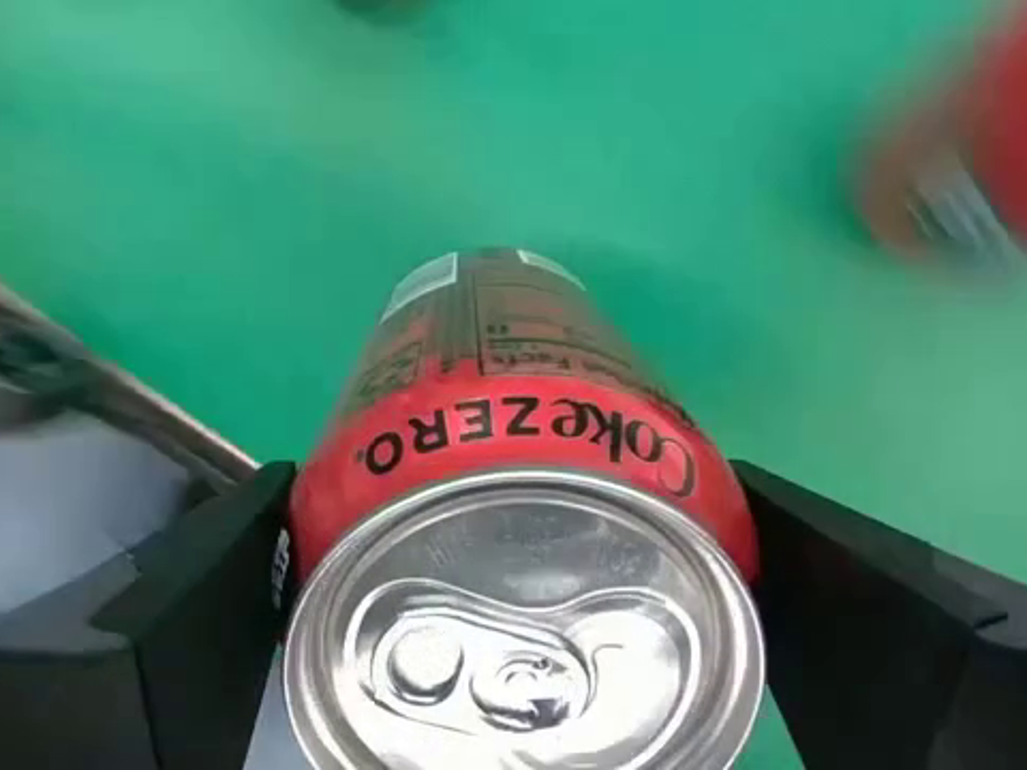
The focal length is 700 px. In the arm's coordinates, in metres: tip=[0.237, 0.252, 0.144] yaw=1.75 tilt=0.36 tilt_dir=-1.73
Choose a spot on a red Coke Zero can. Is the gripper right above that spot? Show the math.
Red Coke Zero can: at (512, 482)
Going straight down, the gripper lands at: (521, 496)
Offset right in the image: about 0.007 m
Offset up in the image: about 0.017 m
Image right, in the arm's axes = (cos(yaw), sin(yaw)) = (cos(1.75), sin(1.75)) = (-0.178, 0.984)
Image up, in the arm's axes = (-sin(yaw), cos(yaw)) = (-0.984, -0.178)
Move = offset right * image right + offset up * image up = 0.007 * (-0.178, 0.984) + 0.017 * (-0.984, -0.178) = (-0.018, 0.004) m
Goal = tip + move = (0.237, 0.252) + (-0.018, 0.004) = (0.219, 0.256) m
Distance to move = sqrt((-0.018)^2 + 0.004^2) = 0.018 m
Lined up (within 0.02 m)? 0.018 < 0.02, so yes
